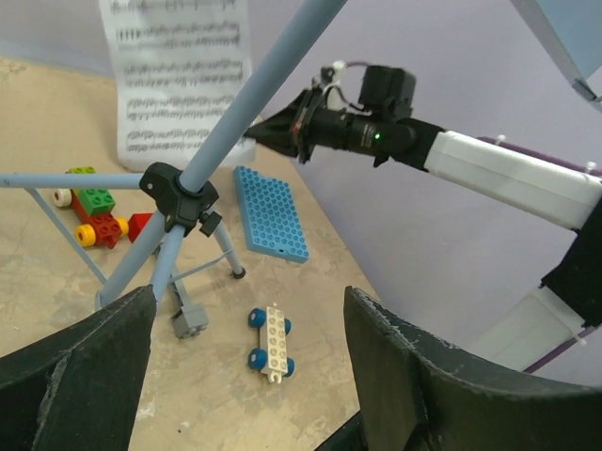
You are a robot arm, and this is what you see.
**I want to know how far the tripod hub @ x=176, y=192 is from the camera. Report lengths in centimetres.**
29.9 cm

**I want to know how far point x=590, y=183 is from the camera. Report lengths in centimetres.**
41.7 cm

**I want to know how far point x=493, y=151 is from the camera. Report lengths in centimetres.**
47.0 cm

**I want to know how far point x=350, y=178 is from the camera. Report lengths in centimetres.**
90.6 cm

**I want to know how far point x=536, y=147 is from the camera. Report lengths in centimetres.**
69.1 cm

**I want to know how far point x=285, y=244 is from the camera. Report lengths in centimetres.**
72.9 cm

